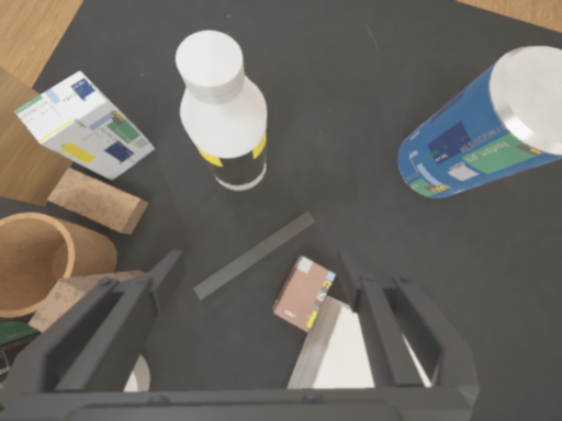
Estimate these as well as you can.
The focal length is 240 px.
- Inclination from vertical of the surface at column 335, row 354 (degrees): 90
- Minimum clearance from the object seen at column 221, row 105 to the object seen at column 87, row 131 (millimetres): 56
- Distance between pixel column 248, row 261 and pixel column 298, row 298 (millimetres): 54
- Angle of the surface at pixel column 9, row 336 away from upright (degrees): 0
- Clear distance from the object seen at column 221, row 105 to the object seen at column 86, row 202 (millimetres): 65
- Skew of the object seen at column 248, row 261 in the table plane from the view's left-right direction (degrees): 34
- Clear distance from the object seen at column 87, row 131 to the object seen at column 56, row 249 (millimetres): 43
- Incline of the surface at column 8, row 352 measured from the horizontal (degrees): 90
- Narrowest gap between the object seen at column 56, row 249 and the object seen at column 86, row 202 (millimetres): 8
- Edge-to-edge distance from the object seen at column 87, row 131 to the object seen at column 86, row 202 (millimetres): 5
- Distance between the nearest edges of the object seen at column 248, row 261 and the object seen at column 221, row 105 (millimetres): 50
